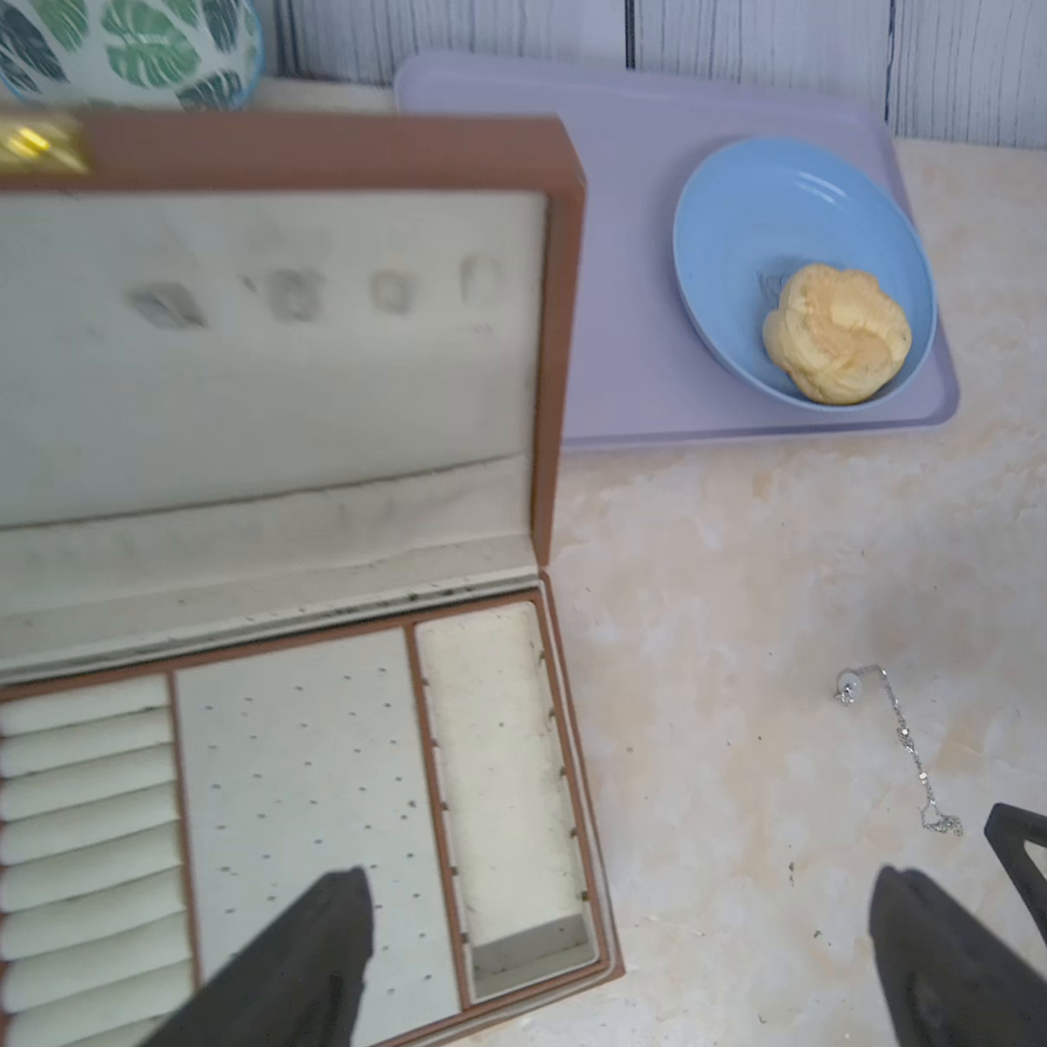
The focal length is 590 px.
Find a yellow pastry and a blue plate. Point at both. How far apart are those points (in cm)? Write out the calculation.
Yellow pastry: at (838, 332), depth ≈ 37.5 cm
Blue plate: at (779, 208), depth ≈ 43.4 cm
Offset across the image ≈ 10.9 cm
Depth offset = 43.4 - 37.5 = 5.9 cm
Straight-line distance = sqrt(offset across the image^2 + depth offset^2) = sqrt(10.9^2 + 5.9^2) = 12.4 cm
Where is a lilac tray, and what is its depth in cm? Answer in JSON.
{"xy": [651, 390], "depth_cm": 37.7}
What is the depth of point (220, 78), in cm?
34.4
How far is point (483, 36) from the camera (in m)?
0.39
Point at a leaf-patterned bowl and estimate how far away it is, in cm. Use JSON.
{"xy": [110, 52], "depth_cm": 32.5}
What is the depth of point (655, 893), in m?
0.31
